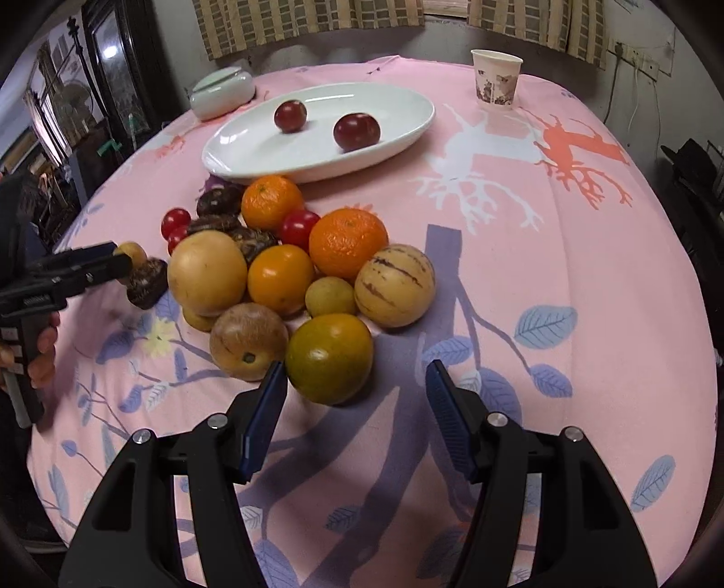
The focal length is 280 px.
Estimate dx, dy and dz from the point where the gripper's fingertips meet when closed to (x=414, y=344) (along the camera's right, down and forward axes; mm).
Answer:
(28, -11, 12)

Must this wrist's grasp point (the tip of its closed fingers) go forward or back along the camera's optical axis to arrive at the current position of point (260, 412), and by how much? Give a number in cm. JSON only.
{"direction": "back", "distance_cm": 4.5}

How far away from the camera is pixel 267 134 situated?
0.29 metres

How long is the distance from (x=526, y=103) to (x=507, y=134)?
0.524 feet

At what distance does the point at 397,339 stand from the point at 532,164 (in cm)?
21.3

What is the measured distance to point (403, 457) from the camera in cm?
11.1

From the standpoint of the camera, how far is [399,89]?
0.28 meters

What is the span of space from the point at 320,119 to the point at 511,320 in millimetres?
315

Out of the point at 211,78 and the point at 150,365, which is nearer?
the point at 150,365

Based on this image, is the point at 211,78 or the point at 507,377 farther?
the point at 211,78

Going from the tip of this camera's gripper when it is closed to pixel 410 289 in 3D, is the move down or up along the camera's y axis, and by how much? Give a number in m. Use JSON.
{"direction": "up", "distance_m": 0.039}

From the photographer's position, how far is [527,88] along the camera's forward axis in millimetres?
332

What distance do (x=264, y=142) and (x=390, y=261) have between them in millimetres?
265

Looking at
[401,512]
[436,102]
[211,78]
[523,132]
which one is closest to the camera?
[401,512]

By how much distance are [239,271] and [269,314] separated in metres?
0.03

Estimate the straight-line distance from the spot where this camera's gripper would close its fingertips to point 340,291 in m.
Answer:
0.04

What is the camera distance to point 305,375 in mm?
113

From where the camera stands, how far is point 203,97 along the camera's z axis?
1.213 ft

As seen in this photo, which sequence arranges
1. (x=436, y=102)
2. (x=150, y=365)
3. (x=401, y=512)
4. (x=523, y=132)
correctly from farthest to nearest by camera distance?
(x=436, y=102), (x=523, y=132), (x=150, y=365), (x=401, y=512)

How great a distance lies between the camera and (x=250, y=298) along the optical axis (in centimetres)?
14.6

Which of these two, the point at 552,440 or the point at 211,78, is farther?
the point at 211,78

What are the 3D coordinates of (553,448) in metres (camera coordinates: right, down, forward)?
(0.062, 0.048, 0.062)

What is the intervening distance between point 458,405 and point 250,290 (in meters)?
0.12

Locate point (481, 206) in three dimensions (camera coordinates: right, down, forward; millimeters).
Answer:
(91, -66, 185)

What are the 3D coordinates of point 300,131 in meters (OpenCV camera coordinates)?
(-0.069, -0.195, 0.285)

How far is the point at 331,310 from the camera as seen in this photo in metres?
0.13

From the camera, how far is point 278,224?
0.586 feet
